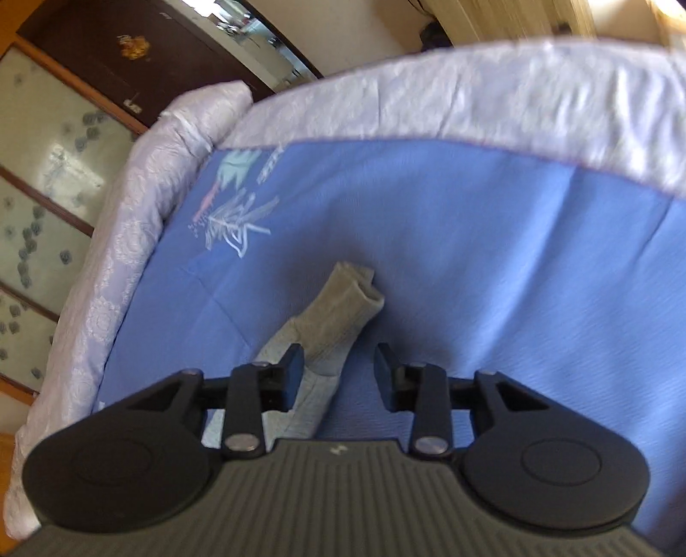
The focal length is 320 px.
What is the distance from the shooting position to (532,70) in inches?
6.76

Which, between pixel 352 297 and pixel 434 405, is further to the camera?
pixel 352 297

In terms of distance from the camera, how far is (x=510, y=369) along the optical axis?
116 mm

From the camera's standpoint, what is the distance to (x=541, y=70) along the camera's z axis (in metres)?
0.165

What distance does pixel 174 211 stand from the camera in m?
0.612

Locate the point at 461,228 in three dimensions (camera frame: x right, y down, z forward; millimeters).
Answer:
(68, -26, 162)

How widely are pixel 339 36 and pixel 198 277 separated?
1.555m

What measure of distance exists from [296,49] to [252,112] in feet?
4.618

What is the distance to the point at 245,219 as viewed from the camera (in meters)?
0.339

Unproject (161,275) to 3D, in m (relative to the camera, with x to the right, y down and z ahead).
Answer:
(-0.289, -0.001, 0.478)

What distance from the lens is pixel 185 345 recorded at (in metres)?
0.317

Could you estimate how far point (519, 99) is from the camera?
0.171 metres

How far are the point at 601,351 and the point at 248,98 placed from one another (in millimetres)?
764

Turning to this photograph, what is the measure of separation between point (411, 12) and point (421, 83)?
114.8 centimetres

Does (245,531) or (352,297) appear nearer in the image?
(245,531)

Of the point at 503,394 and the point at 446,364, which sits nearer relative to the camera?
the point at 503,394

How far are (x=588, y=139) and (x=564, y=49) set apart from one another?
0.119 meters

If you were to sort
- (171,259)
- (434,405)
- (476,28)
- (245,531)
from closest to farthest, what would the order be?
(245,531) < (434,405) < (171,259) < (476,28)

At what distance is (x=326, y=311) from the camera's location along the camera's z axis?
0.522 feet

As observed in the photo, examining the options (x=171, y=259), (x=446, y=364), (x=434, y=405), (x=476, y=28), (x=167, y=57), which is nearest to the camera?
(x=434, y=405)

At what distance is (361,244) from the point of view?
204mm

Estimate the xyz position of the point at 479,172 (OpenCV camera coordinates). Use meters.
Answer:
(0.086, -0.062, 0.170)

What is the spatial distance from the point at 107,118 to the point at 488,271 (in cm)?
214.0
